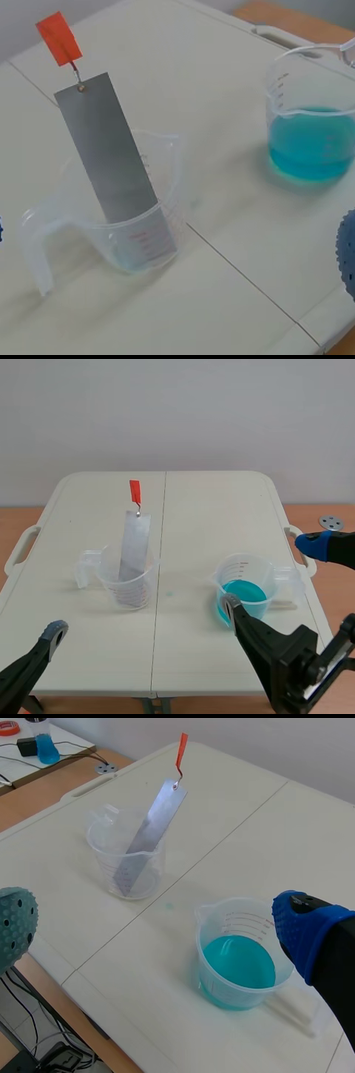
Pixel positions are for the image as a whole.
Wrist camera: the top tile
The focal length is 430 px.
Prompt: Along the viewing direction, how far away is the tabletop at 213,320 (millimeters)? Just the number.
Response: 314

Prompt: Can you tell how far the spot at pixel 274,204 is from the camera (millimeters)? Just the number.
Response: 382

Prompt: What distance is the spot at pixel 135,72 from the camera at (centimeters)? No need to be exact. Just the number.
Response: 54

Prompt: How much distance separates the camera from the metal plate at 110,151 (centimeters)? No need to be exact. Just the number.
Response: 33

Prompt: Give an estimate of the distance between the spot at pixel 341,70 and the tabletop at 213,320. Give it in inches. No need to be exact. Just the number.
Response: 10

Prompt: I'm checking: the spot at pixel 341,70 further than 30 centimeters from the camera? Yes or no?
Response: Yes

